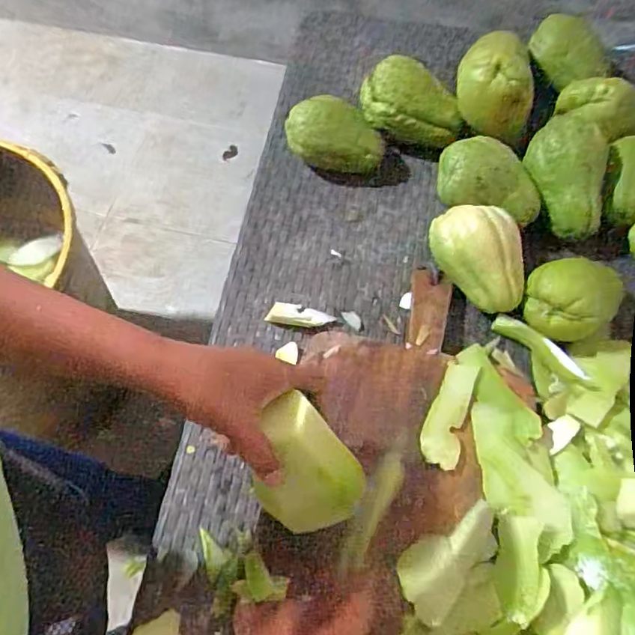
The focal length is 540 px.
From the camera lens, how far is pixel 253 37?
1.67m

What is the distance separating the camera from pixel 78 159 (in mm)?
1531

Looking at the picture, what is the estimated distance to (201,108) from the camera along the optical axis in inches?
65.41

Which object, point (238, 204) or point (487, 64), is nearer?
point (487, 64)

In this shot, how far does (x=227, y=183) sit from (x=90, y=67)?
2.090 ft

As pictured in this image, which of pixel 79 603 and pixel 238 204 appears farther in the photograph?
pixel 238 204

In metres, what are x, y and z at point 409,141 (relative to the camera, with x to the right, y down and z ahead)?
(0.115, -0.220, 0.682)

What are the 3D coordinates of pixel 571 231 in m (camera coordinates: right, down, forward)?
(0.286, -0.096, 0.613)

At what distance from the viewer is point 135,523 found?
486 millimetres

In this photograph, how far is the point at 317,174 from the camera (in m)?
0.67

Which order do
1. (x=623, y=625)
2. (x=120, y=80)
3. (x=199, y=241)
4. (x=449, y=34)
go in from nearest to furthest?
(x=623, y=625) → (x=449, y=34) → (x=199, y=241) → (x=120, y=80)

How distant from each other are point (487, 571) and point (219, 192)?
1301 millimetres

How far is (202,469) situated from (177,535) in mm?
61

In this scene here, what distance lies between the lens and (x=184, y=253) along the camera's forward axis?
141.9cm

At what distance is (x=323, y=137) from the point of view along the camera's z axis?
2.058 ft

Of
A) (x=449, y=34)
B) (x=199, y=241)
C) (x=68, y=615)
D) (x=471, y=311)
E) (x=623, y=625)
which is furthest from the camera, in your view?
(x=199, y=241)

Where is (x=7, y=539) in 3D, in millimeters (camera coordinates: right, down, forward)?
(-176, 126, 309)

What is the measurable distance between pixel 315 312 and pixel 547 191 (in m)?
0.30

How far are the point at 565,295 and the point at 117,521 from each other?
1.530 ft

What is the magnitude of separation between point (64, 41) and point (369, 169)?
1.55 metres

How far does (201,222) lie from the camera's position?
58.53 inches

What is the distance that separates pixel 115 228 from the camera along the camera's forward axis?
1.44 metres
